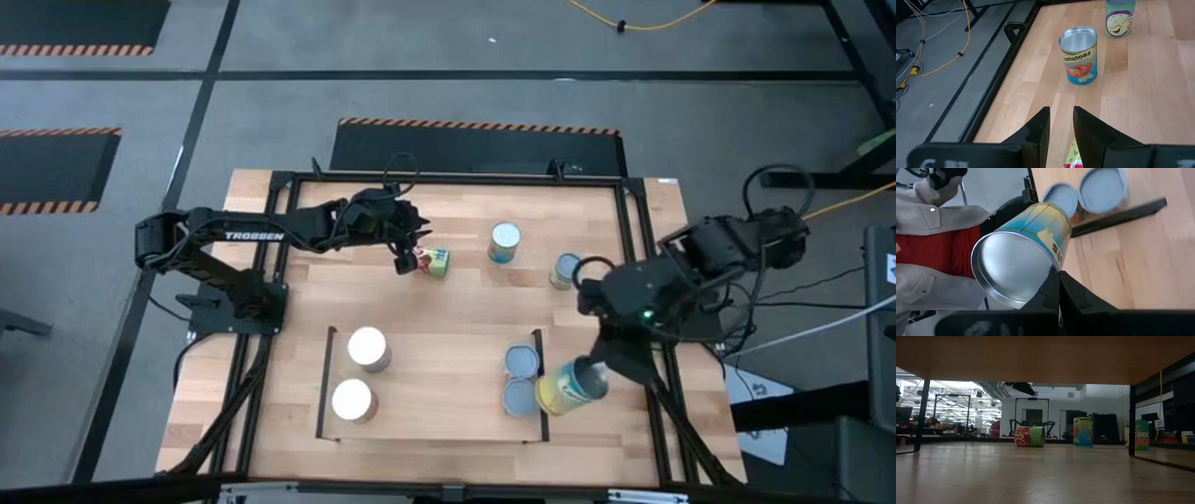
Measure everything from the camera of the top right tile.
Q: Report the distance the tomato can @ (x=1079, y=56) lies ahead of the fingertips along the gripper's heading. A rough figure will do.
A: Moving straight along its axis, the tool tip reaches the level of the tomato can @ (x=1079, y=56) after 16 cm.
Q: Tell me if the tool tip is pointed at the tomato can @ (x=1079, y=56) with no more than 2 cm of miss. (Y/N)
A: N
